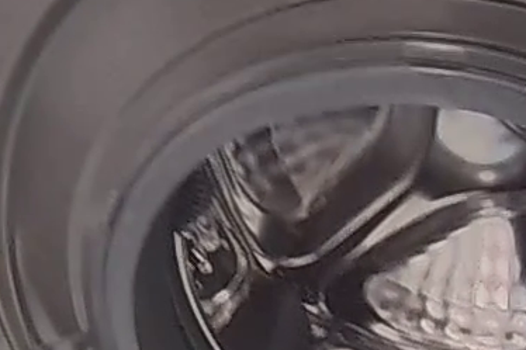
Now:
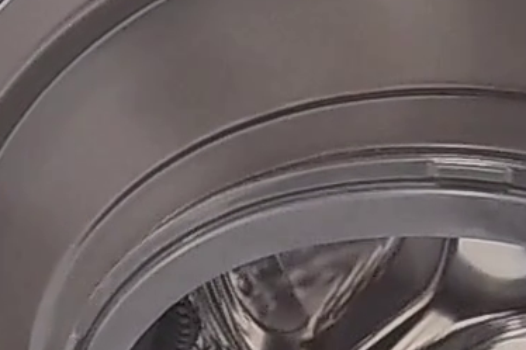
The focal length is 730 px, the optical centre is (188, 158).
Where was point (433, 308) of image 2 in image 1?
[414, 190]
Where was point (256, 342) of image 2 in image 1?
[255, 223]
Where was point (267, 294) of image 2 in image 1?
[265, 180]
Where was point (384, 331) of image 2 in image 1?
[370, 209]
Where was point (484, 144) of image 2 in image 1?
[447, 32]
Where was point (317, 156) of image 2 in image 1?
[316, 43]
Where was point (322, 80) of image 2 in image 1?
out of view
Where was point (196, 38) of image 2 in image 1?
out of view
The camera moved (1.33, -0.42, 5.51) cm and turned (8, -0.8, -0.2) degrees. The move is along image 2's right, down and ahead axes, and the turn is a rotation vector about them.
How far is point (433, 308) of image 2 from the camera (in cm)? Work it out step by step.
Match in image 1: (414, 190)
Lens distortion: too large to triangulate
Estimated depth ≈ 50.7 cm
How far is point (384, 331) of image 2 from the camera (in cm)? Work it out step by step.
Match in image 1: (370, 209)
Lens distortion: too large to triangulate
Estimated depth ≈ 53.9 cm
